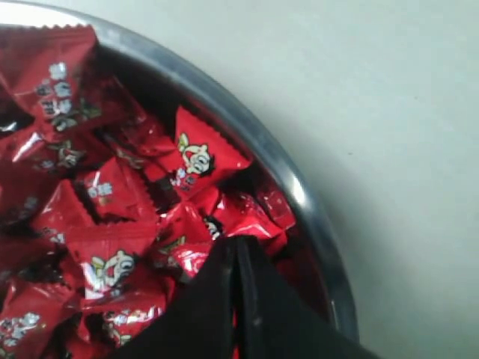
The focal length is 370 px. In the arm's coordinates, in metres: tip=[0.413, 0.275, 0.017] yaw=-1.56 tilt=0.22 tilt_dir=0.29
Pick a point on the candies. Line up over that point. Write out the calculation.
Candies: at (113, 217)
Going straight down, the gripper lands at: (240, 227)
Error right in the picture ≈ -0.047 m
Error up in the picture ≈ 0.009 m
Picture right, in the arm's axes = (cos(yaw), sin(yaw)) = (cos(-1.56), sin(-1.56)) = (0.011, -1.000)
Picture up, in the arm's axes = (-sin(yaw), cos(yaw)) = (1.000, 0.011)
Move = error right × picture right + error up × picture up = -0.047 × (0.011, -1.000) + 0.009 × (1.000, 0.011) = (0.008, 0.047) m
Goal = tip + move = (0.413, 0.275) + (0.008, 0.047) = (0.421, 0.322) m
Length of the move = √(0.008² + 0.047²) = 0.048 m
Lined up before moving (within 0.02 m)? 0.048 ≥ 0.02, so no
